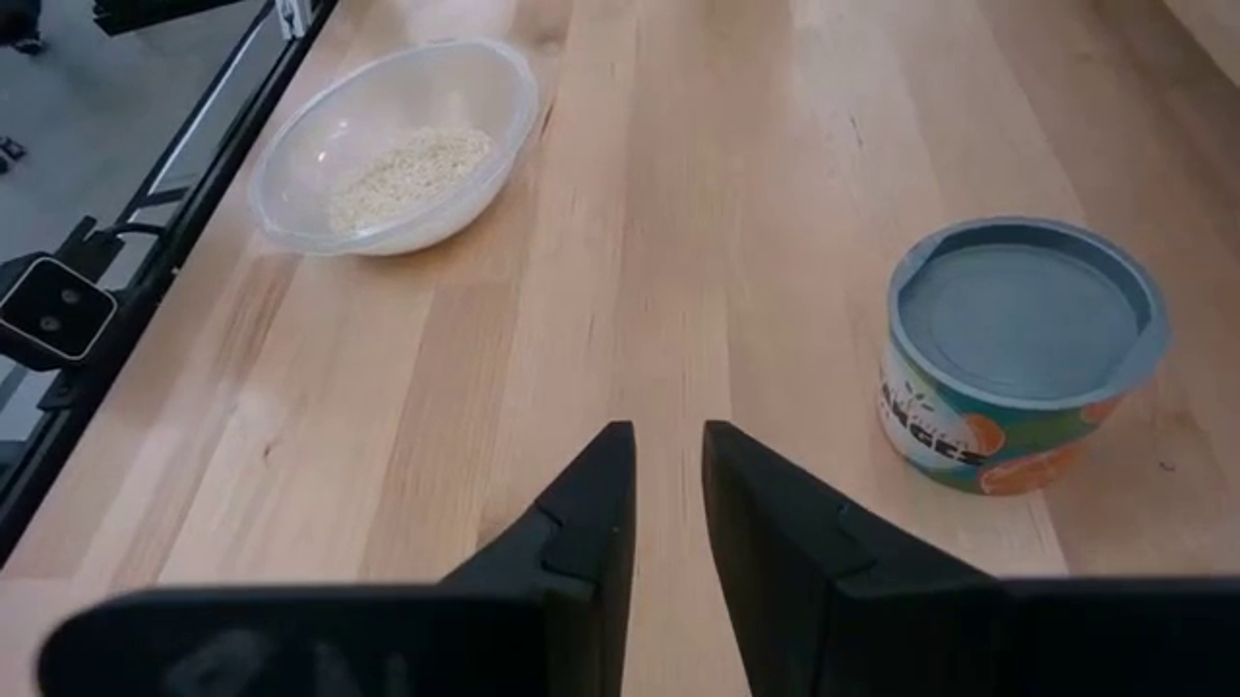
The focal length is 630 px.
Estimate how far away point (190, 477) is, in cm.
28.2
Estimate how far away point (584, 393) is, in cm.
25.5
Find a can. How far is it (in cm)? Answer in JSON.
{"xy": [1027, 310], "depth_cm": 17.5}
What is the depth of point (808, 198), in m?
0.28
